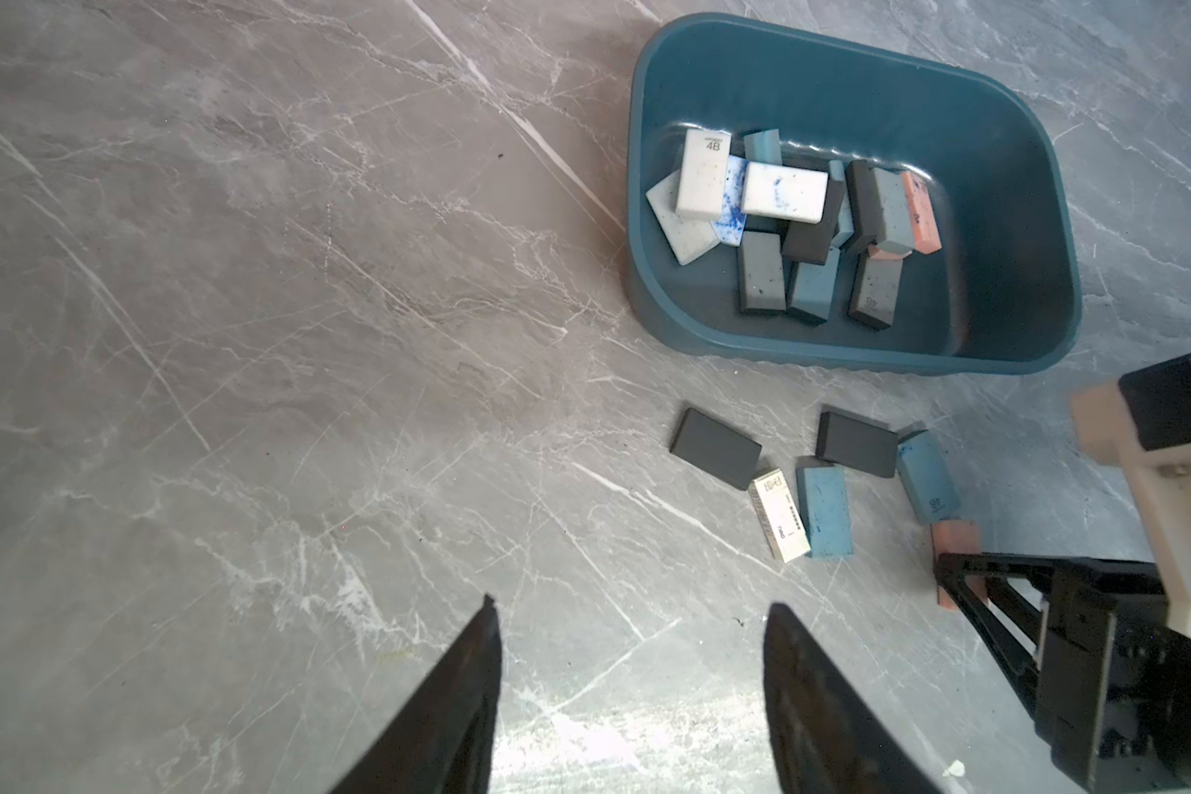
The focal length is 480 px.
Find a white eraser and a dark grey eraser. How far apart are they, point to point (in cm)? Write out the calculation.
White eraser: pixel (786, 191), depth ≈ 26.2 cm
Dark grey eraser: pixel (710, 445), depth ≈ 25.1 cm
Gap across the image ≈ 13.6 cm
Depth gap = 26.2 − 25.1 = 1.1 cm
Straight-line distance = √(gap across the image² + depth gap²) = √(13.6² + 1.1²) = 13.6 cm
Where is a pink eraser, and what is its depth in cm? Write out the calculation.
Pixel: (917, 194)
Edge pixels: (913, 173), (929, 253)
Size in the image = √((929 − 913)² + (253 − 173)²) = 82 px
Actual size ≈ 4.8 cm
Distance = focal length × actual size / size in the image = 480 × 4.8 / 82 = 28.1 cm
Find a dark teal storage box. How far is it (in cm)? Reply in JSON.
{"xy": [988, 303], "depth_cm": 29.3}
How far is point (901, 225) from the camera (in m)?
0.28
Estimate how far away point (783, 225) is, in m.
0.29
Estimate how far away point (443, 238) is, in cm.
25.5
